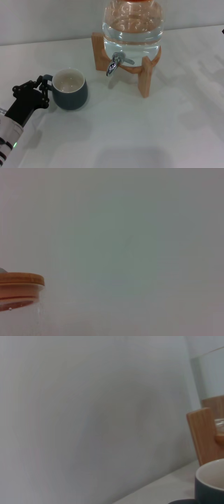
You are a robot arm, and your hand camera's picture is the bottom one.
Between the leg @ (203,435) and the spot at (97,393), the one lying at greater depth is the spot at (97,393).
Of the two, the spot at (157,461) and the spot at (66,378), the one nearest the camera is the spot at (66,378).
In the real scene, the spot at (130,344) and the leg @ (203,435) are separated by 246 millimeters, point to point.
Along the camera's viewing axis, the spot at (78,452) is 400 millimeters out.
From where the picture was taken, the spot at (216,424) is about 352 millimeters away.
